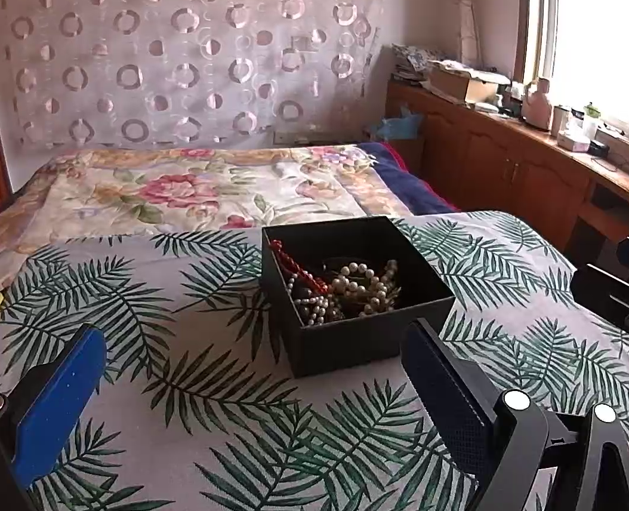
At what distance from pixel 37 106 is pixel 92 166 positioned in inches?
38.82

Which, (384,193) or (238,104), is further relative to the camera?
(238,104)

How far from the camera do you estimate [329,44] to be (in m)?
1.903

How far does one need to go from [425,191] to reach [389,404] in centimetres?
110.9

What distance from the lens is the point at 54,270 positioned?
31.9cm

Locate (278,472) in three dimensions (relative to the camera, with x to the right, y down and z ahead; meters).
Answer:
(-0.017, 0.137, 0.202)

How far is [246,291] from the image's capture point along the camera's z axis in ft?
1.110

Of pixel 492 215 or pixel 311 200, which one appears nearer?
pixel 492 215

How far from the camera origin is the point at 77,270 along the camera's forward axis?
0.326m

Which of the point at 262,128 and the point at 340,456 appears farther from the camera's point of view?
the point at 262,128

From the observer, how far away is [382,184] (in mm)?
1288

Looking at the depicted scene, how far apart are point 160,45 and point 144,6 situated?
252 millimetres

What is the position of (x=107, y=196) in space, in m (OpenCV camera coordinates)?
(-0.651, -0.182, 1.021)

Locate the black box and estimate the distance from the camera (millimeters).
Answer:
(374, 341), 264 millimeters

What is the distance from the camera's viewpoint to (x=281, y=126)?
83.40 inches

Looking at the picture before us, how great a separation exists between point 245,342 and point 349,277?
104 mm

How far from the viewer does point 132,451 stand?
0.193 metres

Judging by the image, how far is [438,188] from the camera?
1.887 m
